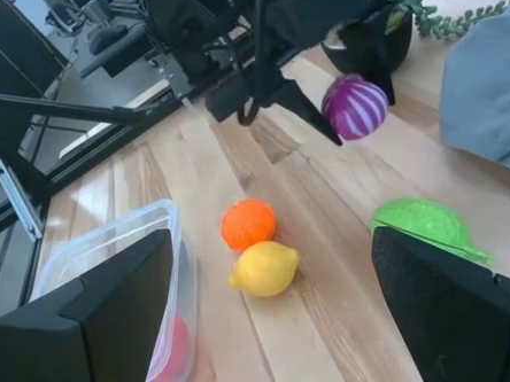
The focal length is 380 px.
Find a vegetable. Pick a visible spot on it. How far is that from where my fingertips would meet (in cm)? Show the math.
Where the fingertips would meet: at (274, 242), depth ≈ 10.9 cm
Vegetable: at (354, 107), depth ≈ 28.4 cm
Ahead = object depth − fingertip depth = 28.4 − 10.9 = 17.5 cm
Right of the fingertips ≈ 7.8 cm
Down from the fingertips ≈ -7.3 cm
Distance = √(ahead² + right² + down²) = √(17.5² + 7.8² + (-7.3)²) = 20.5 cm
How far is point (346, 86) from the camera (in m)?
0.293
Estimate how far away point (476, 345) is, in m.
0.067
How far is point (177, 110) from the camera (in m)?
0.664
